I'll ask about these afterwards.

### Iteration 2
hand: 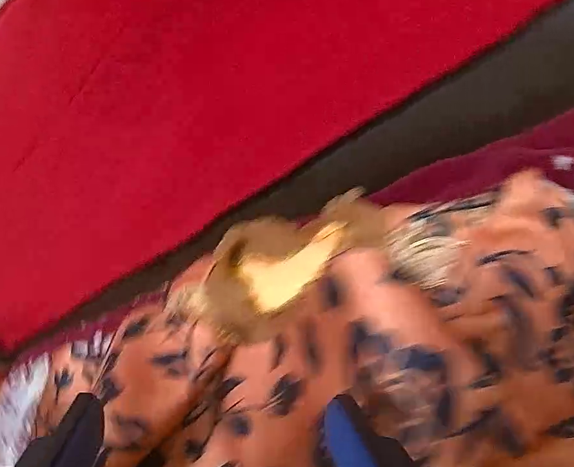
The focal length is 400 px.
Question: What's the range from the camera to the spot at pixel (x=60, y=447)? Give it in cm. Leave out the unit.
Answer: 6.7

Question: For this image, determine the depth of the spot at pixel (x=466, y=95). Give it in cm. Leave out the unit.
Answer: 28.6

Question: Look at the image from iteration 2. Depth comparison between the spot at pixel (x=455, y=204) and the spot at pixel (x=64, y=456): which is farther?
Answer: spot at pixel (x=455, y=204)


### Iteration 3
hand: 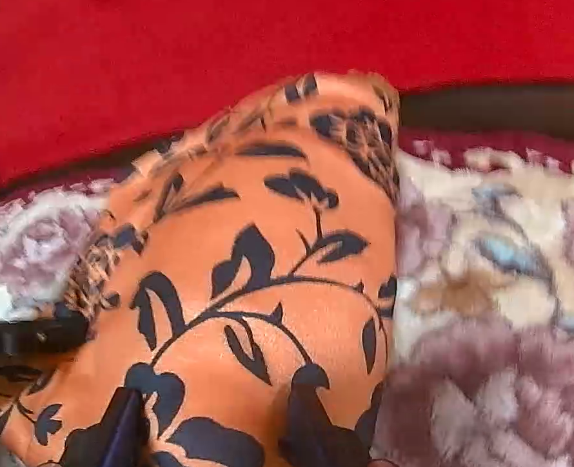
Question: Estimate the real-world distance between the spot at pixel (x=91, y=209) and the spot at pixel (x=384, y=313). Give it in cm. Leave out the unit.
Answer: 32.4

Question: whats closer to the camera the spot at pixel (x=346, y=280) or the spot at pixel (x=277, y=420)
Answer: spot at pixel (x=277, y=420)

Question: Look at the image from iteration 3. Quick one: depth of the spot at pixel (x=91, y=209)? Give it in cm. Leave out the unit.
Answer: 36.2


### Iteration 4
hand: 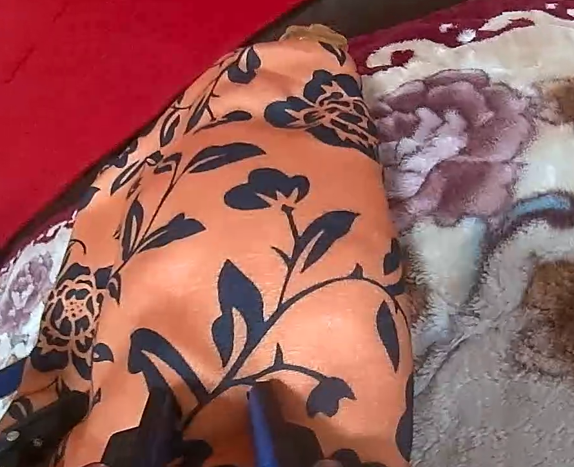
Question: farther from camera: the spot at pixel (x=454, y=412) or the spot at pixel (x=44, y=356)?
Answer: spot at pixel (x=44, y=356)

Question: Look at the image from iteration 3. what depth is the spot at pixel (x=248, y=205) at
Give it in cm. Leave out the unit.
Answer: 14.2

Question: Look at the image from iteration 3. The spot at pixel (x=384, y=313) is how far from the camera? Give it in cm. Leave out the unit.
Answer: 13.8

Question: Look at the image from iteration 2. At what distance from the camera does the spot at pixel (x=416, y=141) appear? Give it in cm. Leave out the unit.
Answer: 30.9

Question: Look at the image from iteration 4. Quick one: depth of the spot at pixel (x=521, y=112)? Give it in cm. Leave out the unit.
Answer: 19.0

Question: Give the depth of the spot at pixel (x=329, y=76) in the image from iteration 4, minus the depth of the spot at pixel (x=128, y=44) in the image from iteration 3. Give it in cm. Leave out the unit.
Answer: -25.8

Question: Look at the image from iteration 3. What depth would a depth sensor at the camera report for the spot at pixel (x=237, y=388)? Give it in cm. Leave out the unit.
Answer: 10.5

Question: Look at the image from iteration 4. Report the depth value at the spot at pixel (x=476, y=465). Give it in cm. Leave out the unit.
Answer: 11.1

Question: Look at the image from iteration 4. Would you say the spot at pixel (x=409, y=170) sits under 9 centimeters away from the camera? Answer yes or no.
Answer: no

